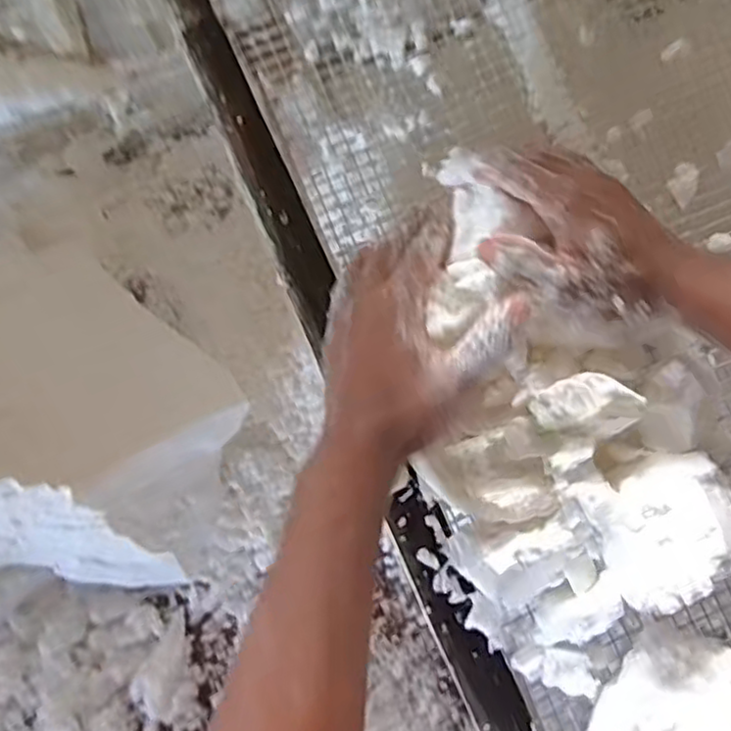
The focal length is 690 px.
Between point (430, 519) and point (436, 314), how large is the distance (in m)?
0.134

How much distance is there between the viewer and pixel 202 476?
659mm

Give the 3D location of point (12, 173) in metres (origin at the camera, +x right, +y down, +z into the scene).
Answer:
(-0.340, -0.200, 0.780)

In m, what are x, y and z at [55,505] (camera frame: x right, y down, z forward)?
(-0.221, 0.101, 0.597)

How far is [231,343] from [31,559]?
9.47 inches

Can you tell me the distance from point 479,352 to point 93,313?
0.478 metres

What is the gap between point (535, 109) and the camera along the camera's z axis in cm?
44.3

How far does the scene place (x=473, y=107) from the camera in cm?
45.4

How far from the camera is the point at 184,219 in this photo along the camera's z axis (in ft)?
2.554

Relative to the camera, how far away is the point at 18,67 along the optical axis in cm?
71.7

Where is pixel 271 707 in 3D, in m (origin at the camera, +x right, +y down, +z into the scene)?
(-0.034, 0.144, 0.324)

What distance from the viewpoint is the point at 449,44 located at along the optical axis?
0.455 m

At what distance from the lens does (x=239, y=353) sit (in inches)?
28.57

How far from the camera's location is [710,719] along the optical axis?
34.7cm

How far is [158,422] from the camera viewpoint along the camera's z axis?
634 mm

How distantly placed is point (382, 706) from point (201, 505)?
23.2cm
